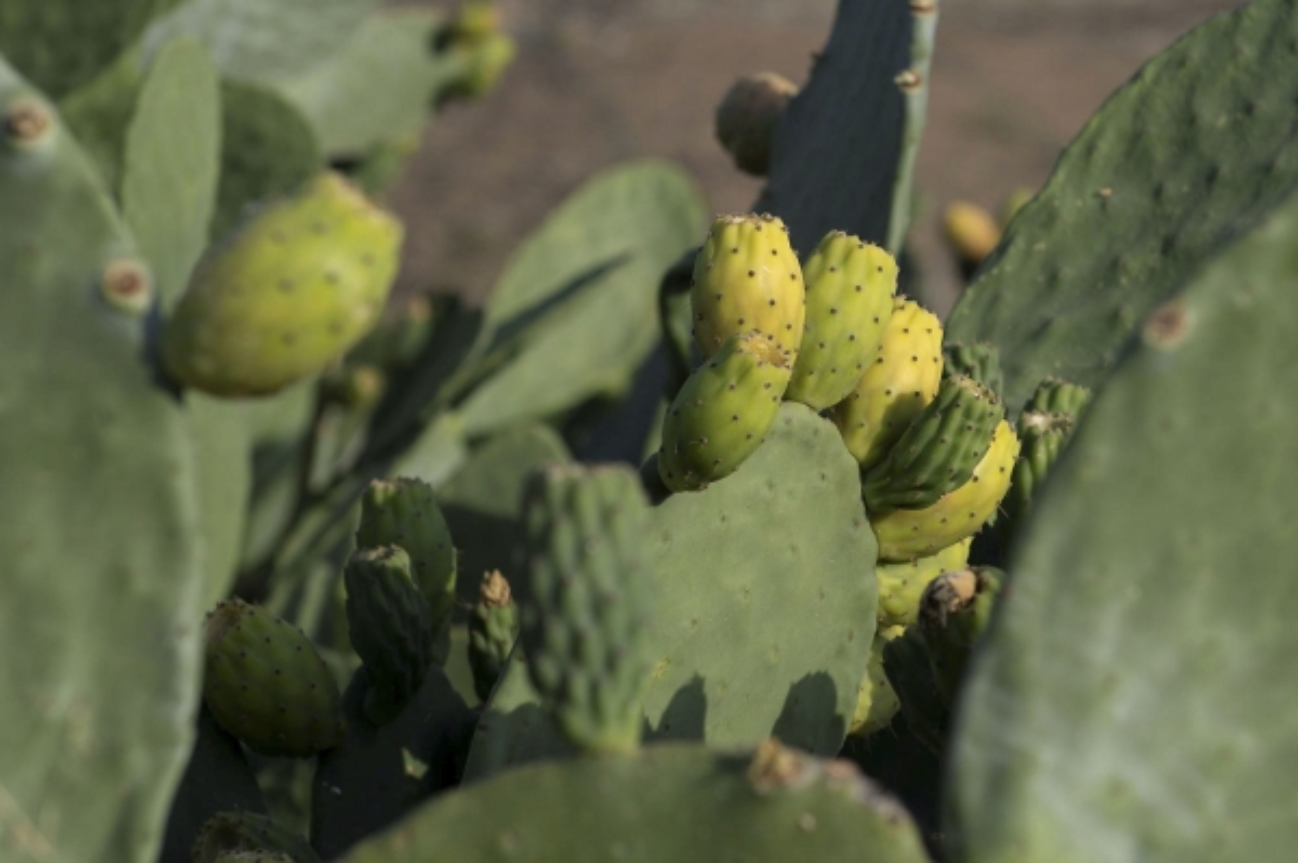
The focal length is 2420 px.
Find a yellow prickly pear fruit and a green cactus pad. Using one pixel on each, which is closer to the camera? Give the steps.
Yellow prickly pear fruit: at (284, 293), depth: about 63.4 cm
Green cactus pad: at (743, 606), depth: about 81.9 cm
Depths: 63.4 < 81.9
Answer: yellow prickly pear fruit
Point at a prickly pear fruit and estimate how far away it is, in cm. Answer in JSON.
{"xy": [587, 602], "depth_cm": 65.3}
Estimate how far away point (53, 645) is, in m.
0.66
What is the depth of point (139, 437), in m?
0.65
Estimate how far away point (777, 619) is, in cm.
82.8
